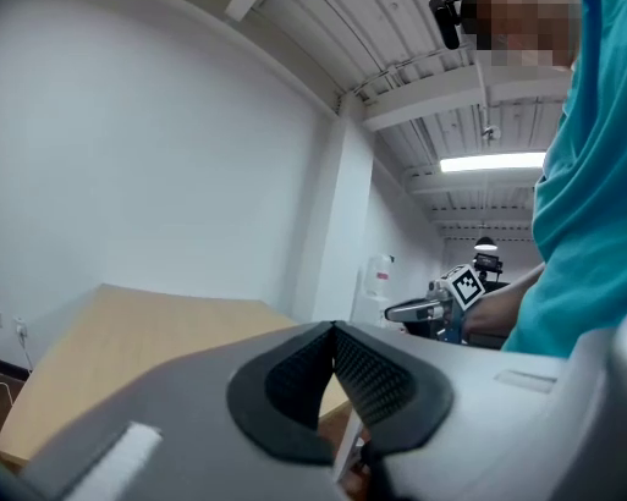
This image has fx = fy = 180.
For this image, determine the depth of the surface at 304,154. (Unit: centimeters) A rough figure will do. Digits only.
144

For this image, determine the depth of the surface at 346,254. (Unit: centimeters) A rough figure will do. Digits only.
155

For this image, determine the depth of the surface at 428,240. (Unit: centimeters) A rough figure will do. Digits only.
420

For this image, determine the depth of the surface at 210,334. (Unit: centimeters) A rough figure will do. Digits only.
66

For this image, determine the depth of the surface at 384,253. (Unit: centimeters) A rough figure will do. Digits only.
260

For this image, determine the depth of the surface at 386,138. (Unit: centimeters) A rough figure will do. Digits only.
216

